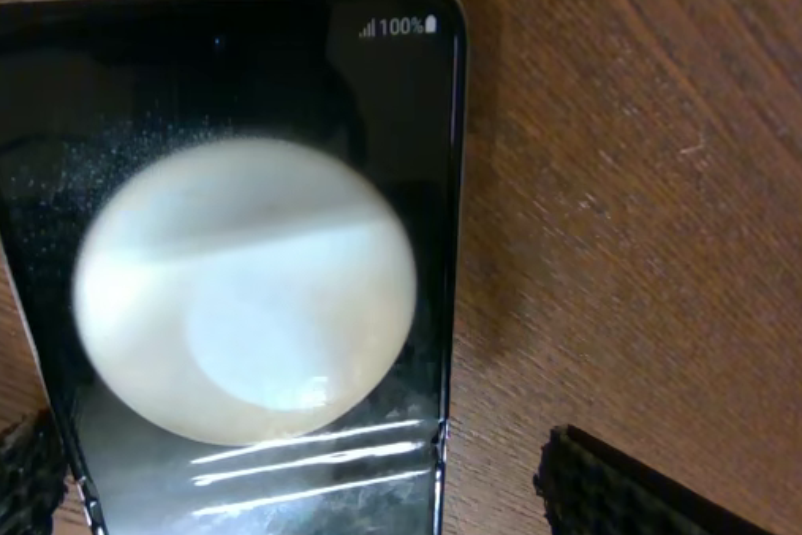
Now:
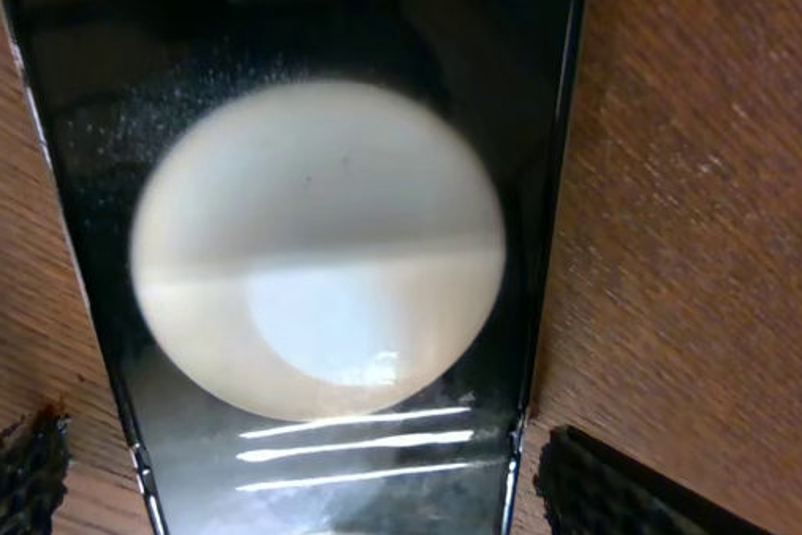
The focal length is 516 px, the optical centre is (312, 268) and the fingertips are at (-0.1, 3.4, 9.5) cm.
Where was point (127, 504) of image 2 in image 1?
out of view
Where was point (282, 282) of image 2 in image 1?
[217, 312]
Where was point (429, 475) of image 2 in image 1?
[364, 489]
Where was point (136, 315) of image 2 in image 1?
[80, 354]
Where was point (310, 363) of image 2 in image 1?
[247, 390]
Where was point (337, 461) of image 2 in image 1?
[277, 481]
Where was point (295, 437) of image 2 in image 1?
[235, 461]
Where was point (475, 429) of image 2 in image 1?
[402, 442]
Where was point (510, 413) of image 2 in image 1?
[432, 426]
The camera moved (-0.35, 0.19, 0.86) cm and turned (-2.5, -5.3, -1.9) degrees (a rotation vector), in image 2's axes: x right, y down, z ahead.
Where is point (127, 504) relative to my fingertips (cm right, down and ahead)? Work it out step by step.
Same point in image 1: out of view, so can't triangulate
Estimated depth ~ 10.4 cm
Right of the camera = (x - centre x) * depth / focal length = (127 - 312) * 10.4 / 516 = -3.7 cm
Down from the camera = (y - centre y) * depth / focal length = (504 - 268) * 10.4 / 516 = 4.8 cm
Offset = (right, down, depth) - fingertips = (-3.7, 4.8, 10.4) - (-0.1, 3.4, 9.5) = (-3.6, 1.4, 0.9) cm
Is that point where the fingertips would close? maybe
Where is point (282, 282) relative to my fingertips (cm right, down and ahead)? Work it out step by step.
Same point in image 1: (217, 312)
Lens distortion: small
Without the rotation = (217, 312) rotated by (2.5, 5.3, 1.9) degrees = (265, 287)
Shift in x = 265 - 282 = -17 px
Pixels from centre = 265 - 312 = -47 px
Depth = (focal length * move right - pixels from centre * move ahead) / shift = (516 * (-0.35) - (-47) * 0.86) / (-17) = (-180.6 - (-40.42)) / (-17) = -140.18 / (-17) = 8.2 cm
Right of the camera = (x - centre x) * depth / focal length = (282 - 312) * 8.2 / 516 = -0.5 cm
Down from the camera = (y - centre y) * depth / focal length = (282 - 268) * 8.2 / 516 = 0.2 cm
Offset = (right, down, depth) - fingertips = (-0.5, 0.2, 8.2) - (-0.1, 3.4, 9.5) = (-0.4, -3.2, -1.3) cm
Is that point where the fingertips would close? no
